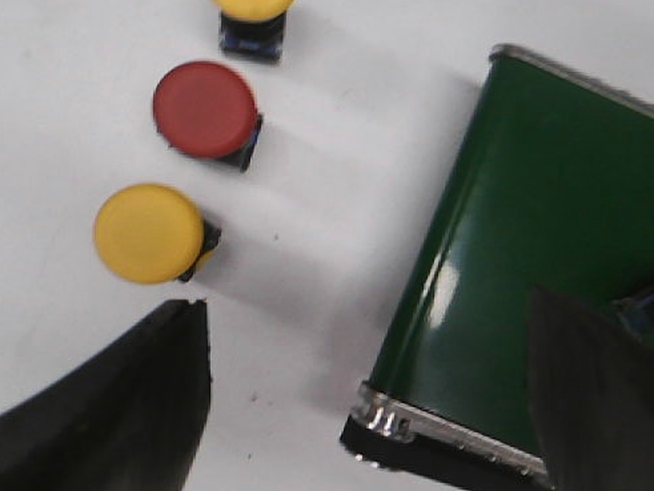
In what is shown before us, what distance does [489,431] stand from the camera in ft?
0.861

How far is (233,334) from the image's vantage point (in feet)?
1.062

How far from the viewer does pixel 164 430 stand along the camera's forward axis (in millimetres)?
101

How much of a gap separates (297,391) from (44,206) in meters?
0.148

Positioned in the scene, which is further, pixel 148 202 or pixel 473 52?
pixel 473 52

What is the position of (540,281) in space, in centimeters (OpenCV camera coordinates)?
(8.7, 1.5, 26.4)

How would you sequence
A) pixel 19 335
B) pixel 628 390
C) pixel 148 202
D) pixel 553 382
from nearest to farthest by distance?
pixel 628 390 → pixel 553 382 → pixel 148 202 → pixel 19 335

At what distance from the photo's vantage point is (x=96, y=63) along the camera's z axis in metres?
0.317

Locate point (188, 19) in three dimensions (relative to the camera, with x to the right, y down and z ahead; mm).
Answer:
(-68, -112, 321)

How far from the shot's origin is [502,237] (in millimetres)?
262

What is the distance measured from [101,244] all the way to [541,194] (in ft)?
0.563

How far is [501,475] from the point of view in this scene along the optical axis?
275 millimetres

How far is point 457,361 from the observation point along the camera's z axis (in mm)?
261

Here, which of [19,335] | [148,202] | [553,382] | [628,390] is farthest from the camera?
[19,335]

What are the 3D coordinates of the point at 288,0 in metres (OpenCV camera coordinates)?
(-0.015, -0.097, 0.253)

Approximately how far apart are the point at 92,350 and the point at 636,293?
24.3 centimetres

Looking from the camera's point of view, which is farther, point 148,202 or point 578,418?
point 148,202

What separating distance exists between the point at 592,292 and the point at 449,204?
2.70 inches

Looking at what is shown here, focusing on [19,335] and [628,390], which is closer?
[628,390]

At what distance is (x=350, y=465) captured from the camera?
32.9cm

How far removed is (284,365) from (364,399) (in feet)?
0.231

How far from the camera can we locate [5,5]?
0.314 m

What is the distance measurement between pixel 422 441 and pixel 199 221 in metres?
0.122
